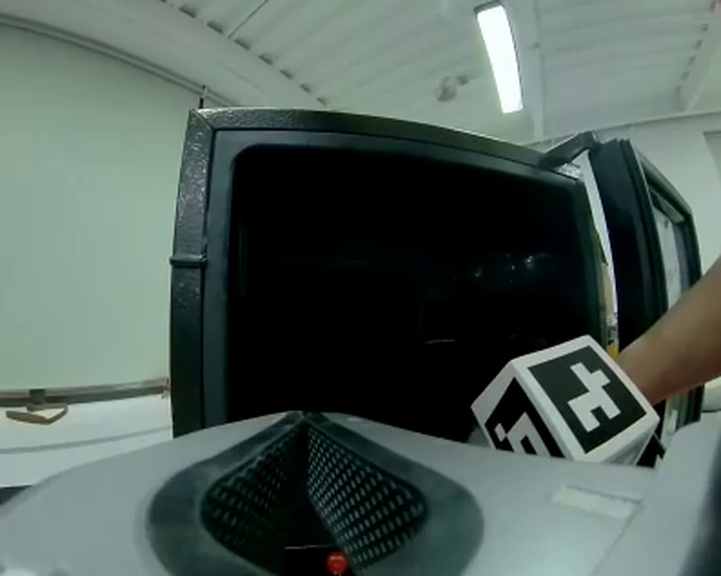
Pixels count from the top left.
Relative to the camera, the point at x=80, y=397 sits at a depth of 87.5 centimeters.
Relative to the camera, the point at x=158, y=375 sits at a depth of 127.9 centimeters.
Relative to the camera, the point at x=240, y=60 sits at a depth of 155.1 centimeters.
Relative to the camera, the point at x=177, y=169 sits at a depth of 141.4 centimeters.
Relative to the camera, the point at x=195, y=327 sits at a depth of 12.4 centimeters.
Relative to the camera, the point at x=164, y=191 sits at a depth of 134.7 centimeters.
